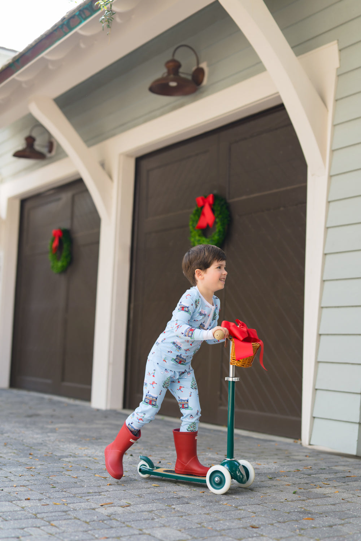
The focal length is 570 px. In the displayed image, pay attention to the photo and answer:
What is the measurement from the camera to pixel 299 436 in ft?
16.0

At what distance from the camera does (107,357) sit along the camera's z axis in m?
6.96

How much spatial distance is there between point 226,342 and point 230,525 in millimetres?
1004

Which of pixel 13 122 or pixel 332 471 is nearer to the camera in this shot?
pixel 332 471

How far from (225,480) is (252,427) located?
2.52 meters

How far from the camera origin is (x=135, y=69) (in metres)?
7.07

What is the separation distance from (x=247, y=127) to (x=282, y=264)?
4.78 feet

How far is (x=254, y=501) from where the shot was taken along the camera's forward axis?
9.06ft

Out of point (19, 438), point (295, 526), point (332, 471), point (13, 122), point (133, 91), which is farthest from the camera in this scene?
point (13, 122)

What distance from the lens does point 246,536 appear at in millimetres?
2242

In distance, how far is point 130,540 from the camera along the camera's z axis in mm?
2150

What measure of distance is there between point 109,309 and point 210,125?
253 cm

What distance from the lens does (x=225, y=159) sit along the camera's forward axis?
5.84 meters

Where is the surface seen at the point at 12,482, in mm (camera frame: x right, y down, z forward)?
(-894, 1130, 3031)

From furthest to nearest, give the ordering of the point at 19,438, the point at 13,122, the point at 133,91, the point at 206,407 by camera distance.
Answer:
the point at 13,122, the point at 133,91, the point at 206,407, the point at 19,438

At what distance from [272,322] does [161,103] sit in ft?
9.74

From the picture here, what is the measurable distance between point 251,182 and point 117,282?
7.51 ft

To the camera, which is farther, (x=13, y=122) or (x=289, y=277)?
(x=13, y=122)

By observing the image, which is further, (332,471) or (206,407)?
(206,407)

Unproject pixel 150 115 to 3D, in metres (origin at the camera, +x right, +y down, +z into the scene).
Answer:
(-0.35, -1.84, 6.75)

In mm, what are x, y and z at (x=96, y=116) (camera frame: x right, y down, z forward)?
(-1139, -2104, 7766)

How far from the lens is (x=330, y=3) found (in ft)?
15.4

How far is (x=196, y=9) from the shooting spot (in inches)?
192
